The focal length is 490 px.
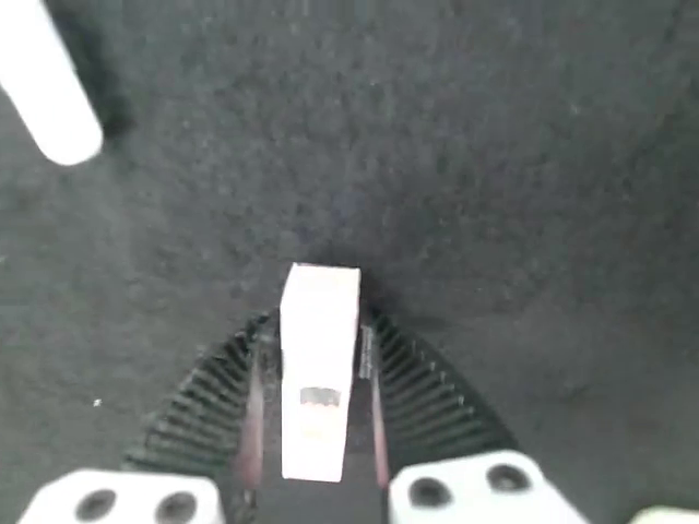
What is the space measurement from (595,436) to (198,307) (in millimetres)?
118

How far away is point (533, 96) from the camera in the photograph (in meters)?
0.097

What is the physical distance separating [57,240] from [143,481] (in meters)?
0.075

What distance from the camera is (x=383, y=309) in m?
0.127

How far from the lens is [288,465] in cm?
13.7

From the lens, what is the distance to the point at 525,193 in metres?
0.108

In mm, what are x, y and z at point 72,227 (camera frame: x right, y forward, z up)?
(-67, 123, 7)

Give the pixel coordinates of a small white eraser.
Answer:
(319, 326)

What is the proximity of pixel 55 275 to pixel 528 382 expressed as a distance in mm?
129

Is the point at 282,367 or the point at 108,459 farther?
the point at 108,459

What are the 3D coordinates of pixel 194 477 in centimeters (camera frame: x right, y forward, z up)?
(-2.4, 8.0, -3.6)

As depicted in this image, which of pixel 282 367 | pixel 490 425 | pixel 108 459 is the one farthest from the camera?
pixel 108 459

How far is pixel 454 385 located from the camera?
100 mm

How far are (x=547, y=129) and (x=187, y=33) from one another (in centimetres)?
7.4

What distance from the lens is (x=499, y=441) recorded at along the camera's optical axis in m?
0.087

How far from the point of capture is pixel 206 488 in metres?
0.076

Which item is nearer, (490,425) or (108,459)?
(490,425)

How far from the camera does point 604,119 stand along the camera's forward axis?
0.323 feet
